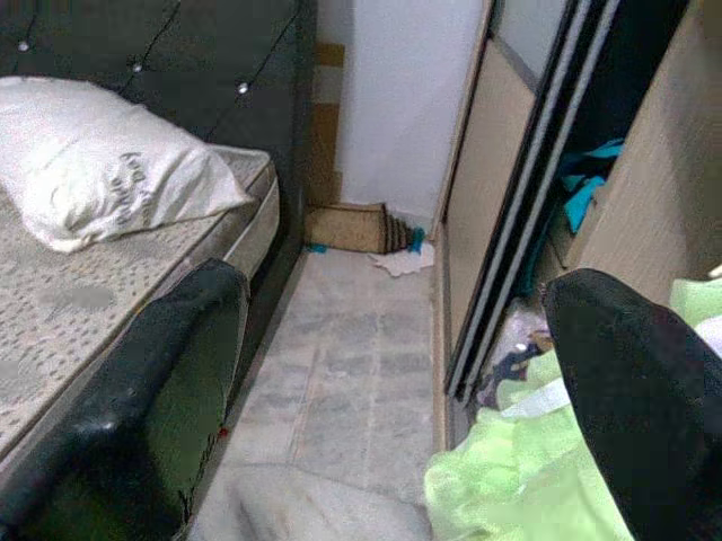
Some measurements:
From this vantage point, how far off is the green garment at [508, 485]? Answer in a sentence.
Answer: The distance between the lens and the green garment at [508, 485] is 52.0 cm.
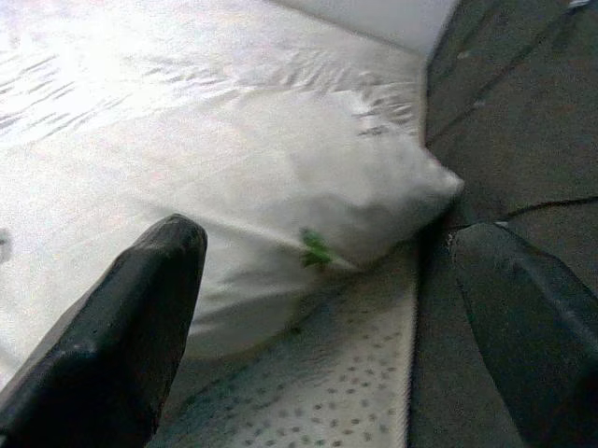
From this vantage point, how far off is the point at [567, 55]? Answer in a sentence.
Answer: The distance between the lens and the point at [567, 55] is 38.5 cm.
